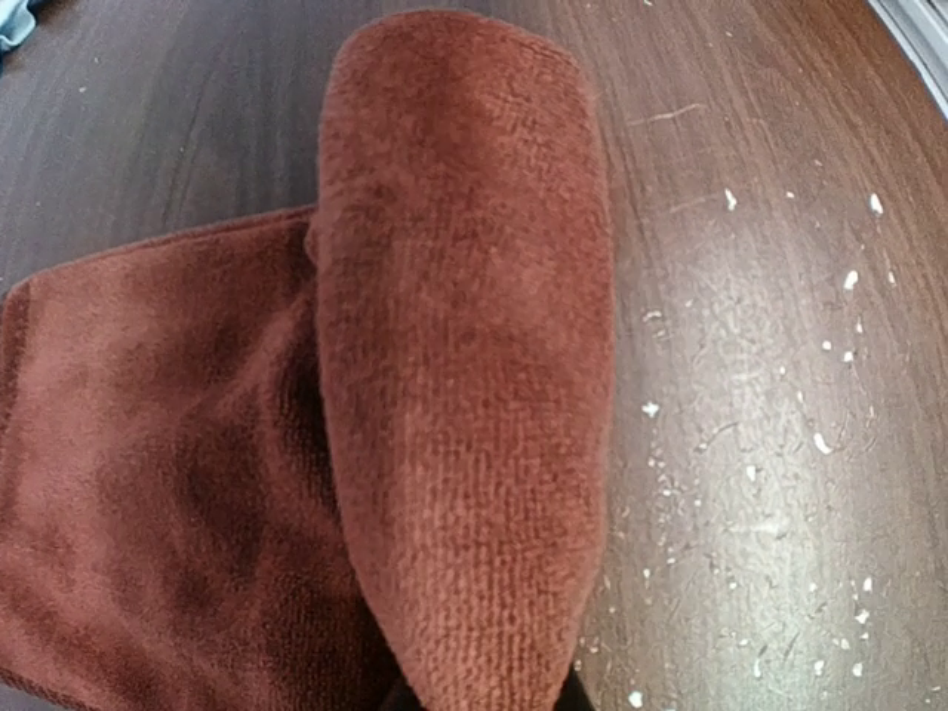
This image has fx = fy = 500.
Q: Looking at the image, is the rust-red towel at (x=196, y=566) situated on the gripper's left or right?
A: Left.
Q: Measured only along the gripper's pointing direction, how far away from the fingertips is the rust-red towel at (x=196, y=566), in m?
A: 0.007 m.
